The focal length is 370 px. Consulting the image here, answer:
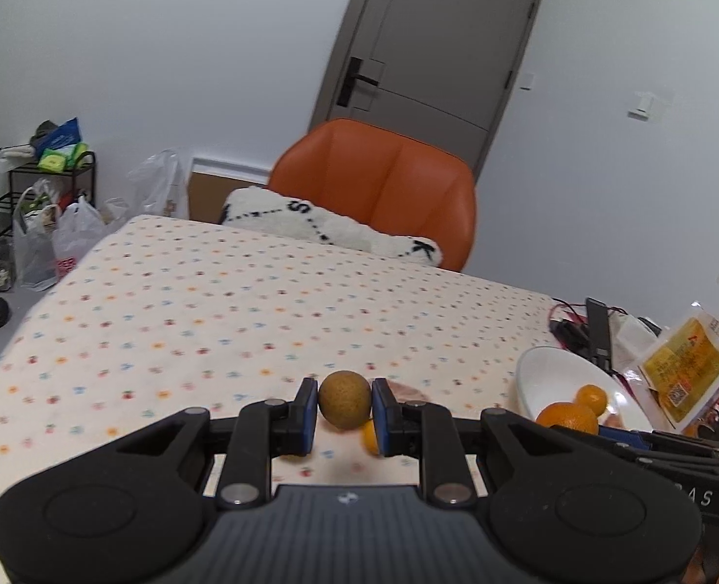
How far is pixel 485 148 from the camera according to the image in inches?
66.49

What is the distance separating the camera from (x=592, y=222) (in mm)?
1051

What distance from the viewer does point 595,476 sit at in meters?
0.055

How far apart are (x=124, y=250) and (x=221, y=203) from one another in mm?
1292

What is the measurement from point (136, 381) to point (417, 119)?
1.670 meters

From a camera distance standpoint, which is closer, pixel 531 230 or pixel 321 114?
pixel 531 230

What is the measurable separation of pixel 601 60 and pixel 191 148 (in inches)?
70.64

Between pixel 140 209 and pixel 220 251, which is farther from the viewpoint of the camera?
pixel 140 209

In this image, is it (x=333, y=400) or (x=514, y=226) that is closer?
(x=333, y=400)

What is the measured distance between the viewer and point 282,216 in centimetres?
72.7

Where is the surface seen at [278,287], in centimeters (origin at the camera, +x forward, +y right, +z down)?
(37.8, -8.5, -0.5)

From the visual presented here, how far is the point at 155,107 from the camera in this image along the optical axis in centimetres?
130.5

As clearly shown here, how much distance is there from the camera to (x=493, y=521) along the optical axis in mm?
49

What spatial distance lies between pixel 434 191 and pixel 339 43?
1.034m

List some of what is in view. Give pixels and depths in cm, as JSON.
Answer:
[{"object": "brown fruit", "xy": [344, 400], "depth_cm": 14.1}]

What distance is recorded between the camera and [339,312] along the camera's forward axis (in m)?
0.374

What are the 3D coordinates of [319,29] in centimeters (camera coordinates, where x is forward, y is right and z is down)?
(127.5, -16.1, -114.4)

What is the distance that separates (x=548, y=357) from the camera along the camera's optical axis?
0.357m
